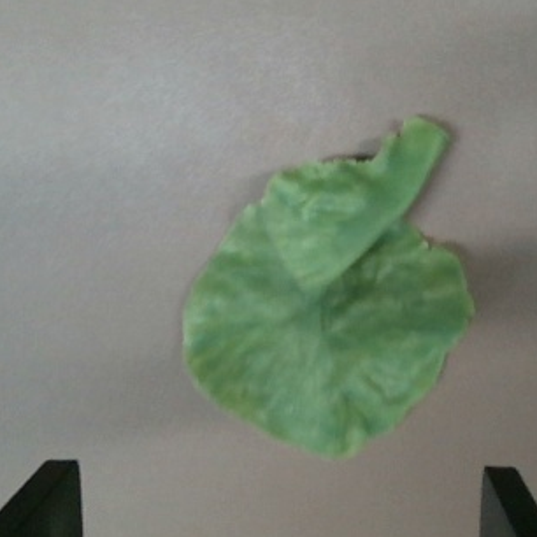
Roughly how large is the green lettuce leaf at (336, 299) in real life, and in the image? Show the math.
Actual span ≈ 14.1 cm
Edge pixels: (255, 424), (444, 134)
Span in the image = √((444 - 255)² + (424 - 134)²) = 346 px
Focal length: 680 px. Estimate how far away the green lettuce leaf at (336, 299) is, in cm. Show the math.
Distance = focal length · actual span / span in the image = 680 · 14.1 / 346 = 27.7 cm
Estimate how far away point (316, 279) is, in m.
0.247
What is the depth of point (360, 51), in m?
0.248
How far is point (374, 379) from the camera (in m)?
0.273
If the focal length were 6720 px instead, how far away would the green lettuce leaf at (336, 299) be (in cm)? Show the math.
Distance = focal length · actual span / span in the image = 6720 · 14.1 / 346 = 273.8 cm
